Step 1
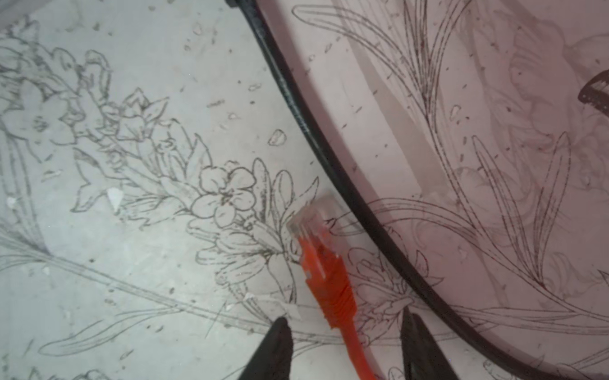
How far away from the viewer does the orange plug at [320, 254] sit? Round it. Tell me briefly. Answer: Estimated at 4 inches.
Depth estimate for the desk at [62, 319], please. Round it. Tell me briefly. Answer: It's roughly 5 inches from the lens.
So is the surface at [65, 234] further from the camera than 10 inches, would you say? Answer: nope
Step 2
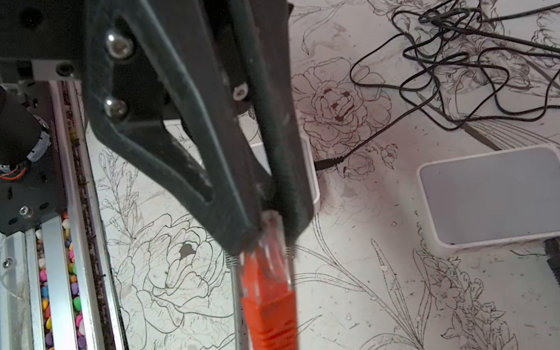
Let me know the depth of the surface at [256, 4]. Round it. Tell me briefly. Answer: Close to 4 inches.
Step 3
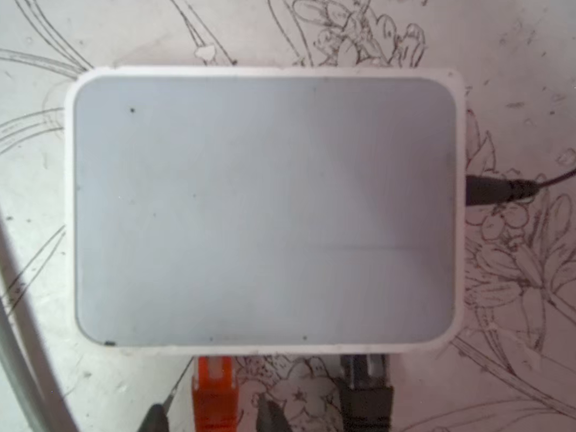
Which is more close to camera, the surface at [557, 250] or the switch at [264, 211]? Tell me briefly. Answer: The closer one is the switch at [264, 211].
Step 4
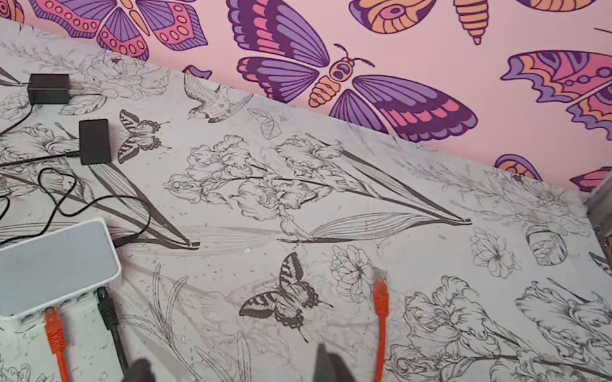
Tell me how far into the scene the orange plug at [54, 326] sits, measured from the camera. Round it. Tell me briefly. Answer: Approximately 13 inches.
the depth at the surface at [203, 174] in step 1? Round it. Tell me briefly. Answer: It's roughly 5 inches from the lens.
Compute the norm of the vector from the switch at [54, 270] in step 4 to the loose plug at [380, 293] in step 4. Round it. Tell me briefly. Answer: Straight line: 12 inches.
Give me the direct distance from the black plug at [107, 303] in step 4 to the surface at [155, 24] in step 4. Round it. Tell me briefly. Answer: Best guess: 16 inches.
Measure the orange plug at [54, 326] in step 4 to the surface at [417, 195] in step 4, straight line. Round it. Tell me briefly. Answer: Somewhere around 17 inches.
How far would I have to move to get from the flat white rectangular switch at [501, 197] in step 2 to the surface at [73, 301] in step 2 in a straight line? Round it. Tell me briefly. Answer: It's about 14 inches.
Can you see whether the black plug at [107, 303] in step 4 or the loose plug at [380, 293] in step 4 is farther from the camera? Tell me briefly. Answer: The loose plug sits farther back.
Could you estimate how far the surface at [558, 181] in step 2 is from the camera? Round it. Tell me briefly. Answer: Maybe 11 inches.
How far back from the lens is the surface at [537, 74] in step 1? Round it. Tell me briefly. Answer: The surface at [537, 74] in step 1 sits about 4 inches away.
